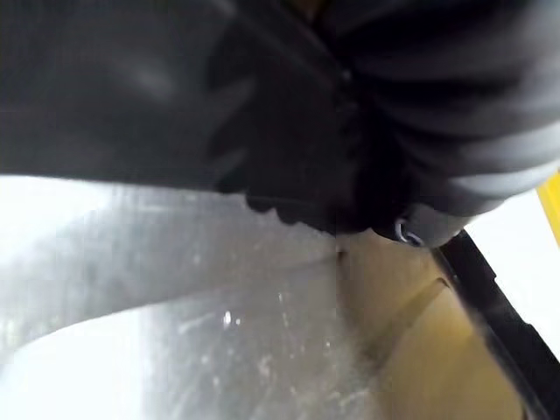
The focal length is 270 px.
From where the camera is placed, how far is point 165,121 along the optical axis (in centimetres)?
6.5

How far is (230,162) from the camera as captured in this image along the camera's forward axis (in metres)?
0.076

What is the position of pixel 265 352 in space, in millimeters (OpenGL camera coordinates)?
(-5, -33, -73)

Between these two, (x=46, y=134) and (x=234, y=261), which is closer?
(x=46, y=134)

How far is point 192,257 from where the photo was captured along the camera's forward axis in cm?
6.8

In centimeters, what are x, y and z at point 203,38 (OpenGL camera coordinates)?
(-1.8, 4.2, -6.1)

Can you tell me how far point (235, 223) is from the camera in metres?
0.078

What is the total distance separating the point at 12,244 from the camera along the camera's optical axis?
0.159 ft

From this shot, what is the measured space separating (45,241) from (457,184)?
9.3 centimetres

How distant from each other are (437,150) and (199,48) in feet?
0.200

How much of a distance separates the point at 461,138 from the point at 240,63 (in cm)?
5.4

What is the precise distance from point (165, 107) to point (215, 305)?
4.9 centimetres

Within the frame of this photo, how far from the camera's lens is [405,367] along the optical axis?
0.107 meters

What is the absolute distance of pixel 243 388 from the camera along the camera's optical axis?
0.066 meters

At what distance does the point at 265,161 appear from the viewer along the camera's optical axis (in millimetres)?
80

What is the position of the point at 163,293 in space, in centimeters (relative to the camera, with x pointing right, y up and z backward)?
(-2.8, -1.5, -6.2)

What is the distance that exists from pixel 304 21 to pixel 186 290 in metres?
0.070

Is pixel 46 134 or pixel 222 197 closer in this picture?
pixel 46 134

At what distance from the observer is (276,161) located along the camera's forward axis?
0.265 ft
